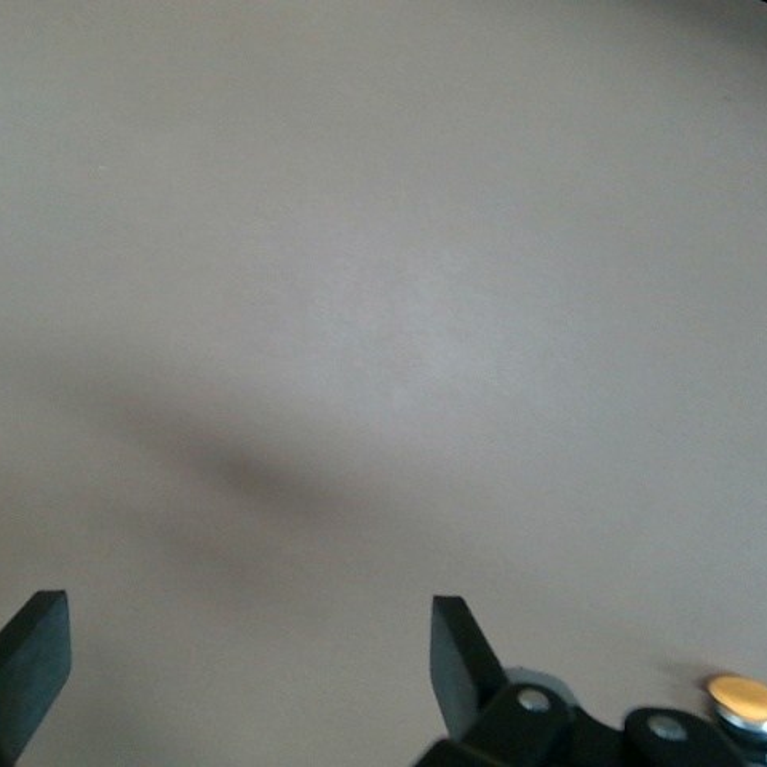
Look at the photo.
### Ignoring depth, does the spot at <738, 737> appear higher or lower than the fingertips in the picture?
lower

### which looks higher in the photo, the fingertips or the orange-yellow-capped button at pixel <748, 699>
the fingertips

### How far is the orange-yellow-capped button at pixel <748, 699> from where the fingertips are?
approx 39 centimeters

